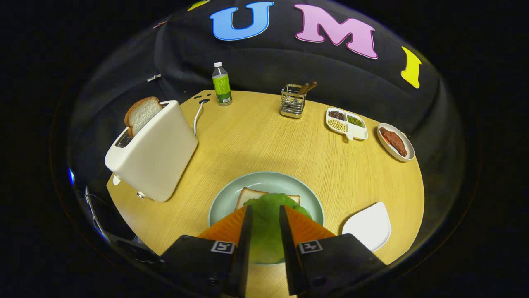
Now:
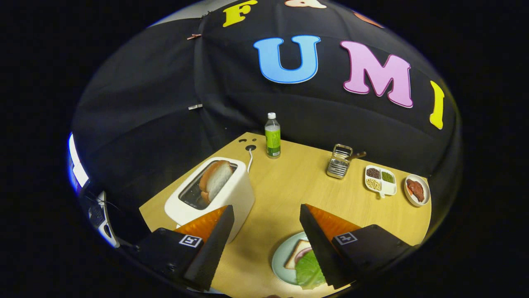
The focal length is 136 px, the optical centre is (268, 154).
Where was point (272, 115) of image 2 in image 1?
[218, 64]
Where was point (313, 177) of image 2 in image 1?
[264, 118]
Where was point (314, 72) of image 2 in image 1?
[265, 27]
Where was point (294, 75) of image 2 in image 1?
[246, 32]
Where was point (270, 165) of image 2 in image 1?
[220, 112]
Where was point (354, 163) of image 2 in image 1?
[312, 105]
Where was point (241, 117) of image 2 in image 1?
[197, 78]
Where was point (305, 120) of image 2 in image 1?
[258, 70]
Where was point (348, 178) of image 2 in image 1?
[305, 117]
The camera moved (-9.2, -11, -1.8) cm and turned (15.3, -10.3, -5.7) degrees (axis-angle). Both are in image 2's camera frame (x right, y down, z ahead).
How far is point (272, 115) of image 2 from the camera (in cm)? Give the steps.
In image 1: (218, 64)
Lens distortion: too large to triangulate
Depth: about 51.1 cm
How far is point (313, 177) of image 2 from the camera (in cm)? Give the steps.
In image 1: (264, 118)
Lens distortion: too large to triangulate
Depth: about 49.0 cm
